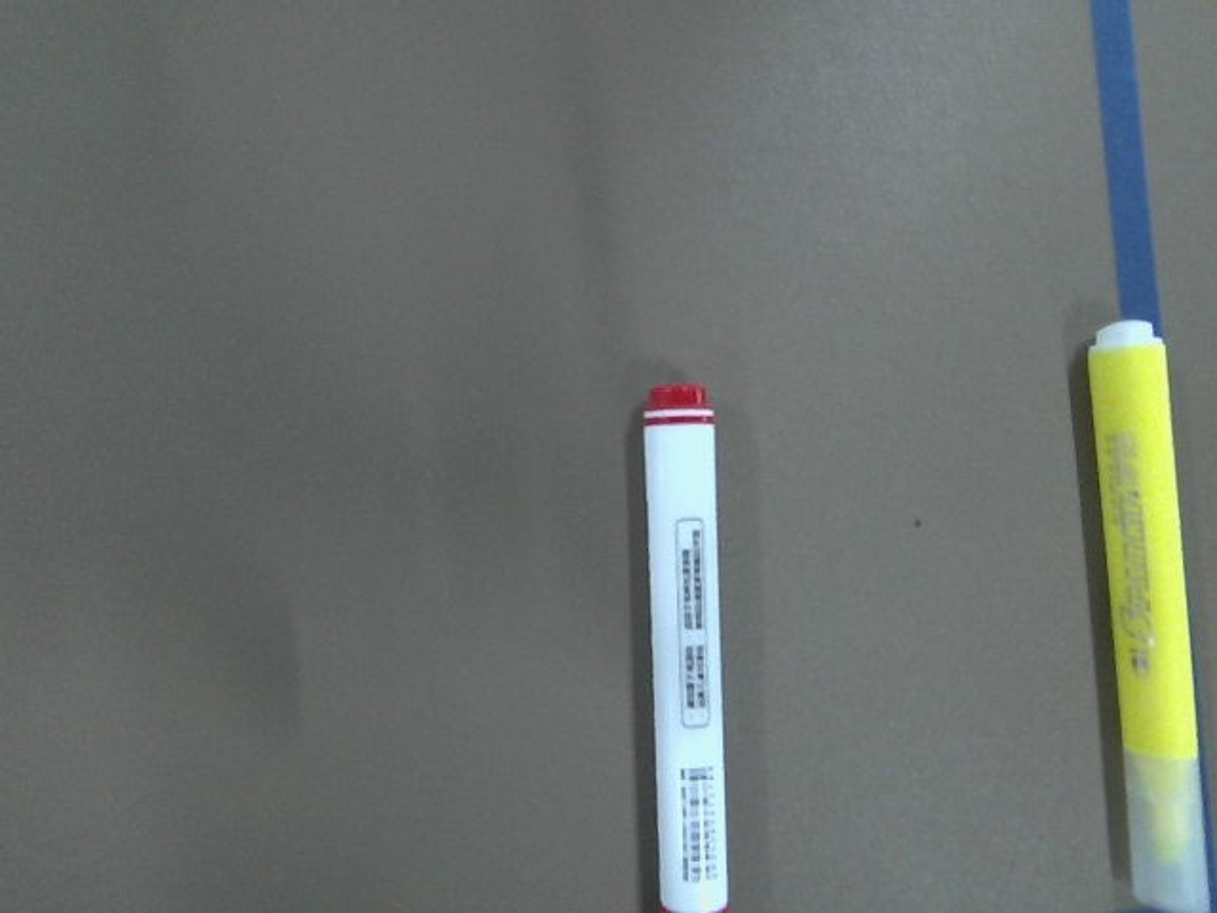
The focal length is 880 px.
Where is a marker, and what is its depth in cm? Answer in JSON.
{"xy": [677, 419], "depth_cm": 19.4}
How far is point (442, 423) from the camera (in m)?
0.202
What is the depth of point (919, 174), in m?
0.210
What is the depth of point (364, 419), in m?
0.201
